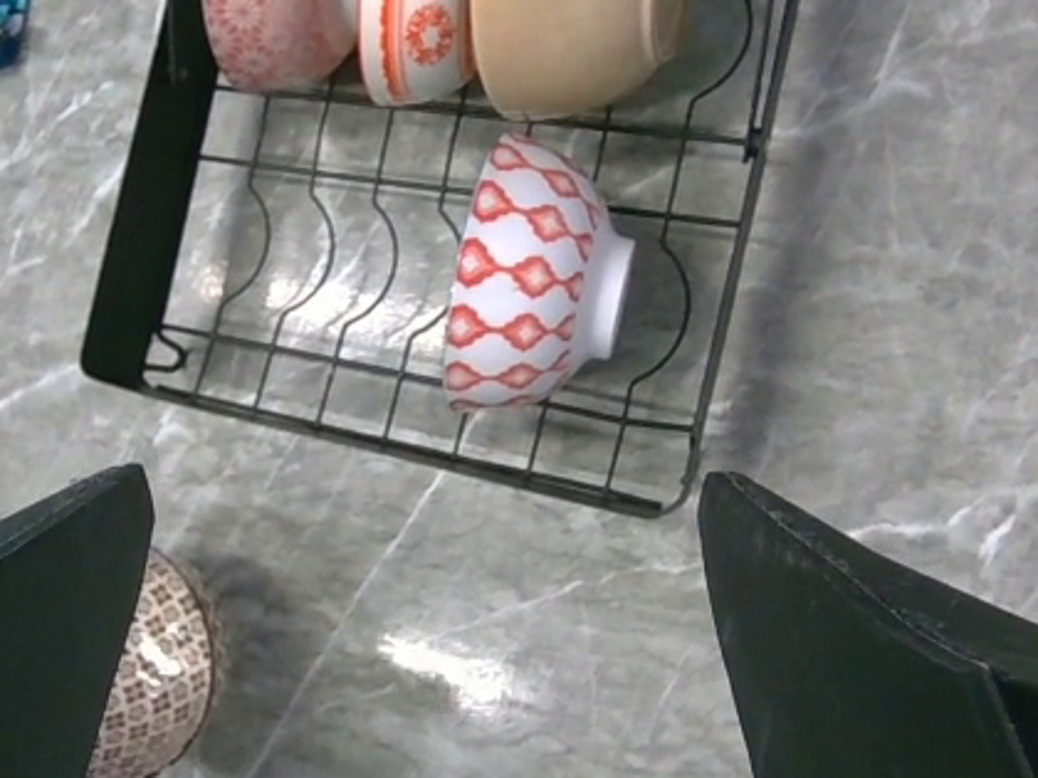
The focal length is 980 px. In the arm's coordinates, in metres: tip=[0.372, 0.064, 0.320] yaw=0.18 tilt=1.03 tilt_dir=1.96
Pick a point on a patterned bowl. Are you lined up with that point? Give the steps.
Patterned bowl: pixel (542, 258)
Spot straight below the gripper: (674, 485)
Offset right in the picture ~ -0.030 m
Offset up in the picture ~ 0.081 m
Picture right, in the arm's axes = (cos(yaw), sin(yaw)) = (cos(0.18), sin(0.18)) = (0.984, 0.179)
Picture up, in the arm's axes = (-sin(yaw), cos(yaw)) = (-0.179, 0.984)
Move = offset right * picture right + offset up * picture up = -0.030 * (0.984, 0.179) + 0.081 * (-0.179, 0.984) = (-0.044, 0.074) m
New position = tip + move = (0.372, 0.064) + (-0.044, 0.074) = (0.328, 0.138) m
Length of the move = sqrt((-0.044)**2 + 0.074**2) = 0.086 m
Lined up (within 0.02 m)? 0.086 >= 0.02, so no
